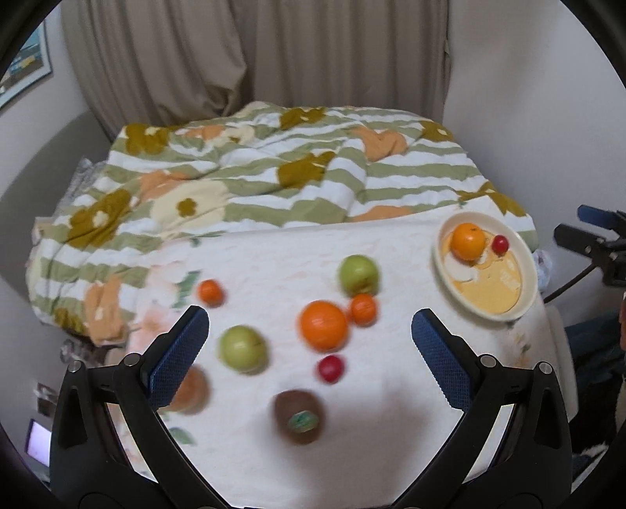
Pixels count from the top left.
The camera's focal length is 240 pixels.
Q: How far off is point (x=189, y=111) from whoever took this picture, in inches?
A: 41.8 in
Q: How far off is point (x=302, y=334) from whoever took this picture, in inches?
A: 9.7 in
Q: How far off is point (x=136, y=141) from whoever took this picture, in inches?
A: 30.8 in
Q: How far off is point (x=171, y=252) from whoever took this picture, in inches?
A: 14.2 in
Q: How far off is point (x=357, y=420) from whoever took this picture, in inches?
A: 8.0 in
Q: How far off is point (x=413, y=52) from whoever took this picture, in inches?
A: 37.2 in
